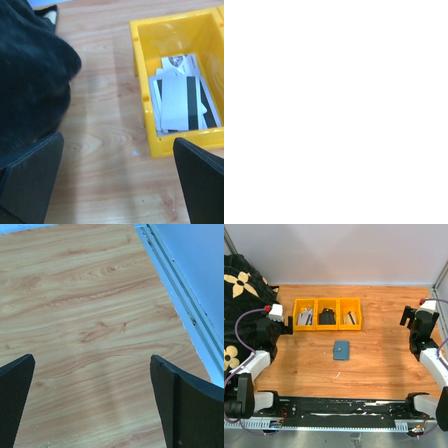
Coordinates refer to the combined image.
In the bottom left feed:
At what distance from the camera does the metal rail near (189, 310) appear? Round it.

0.39 m

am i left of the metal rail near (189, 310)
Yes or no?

Yes

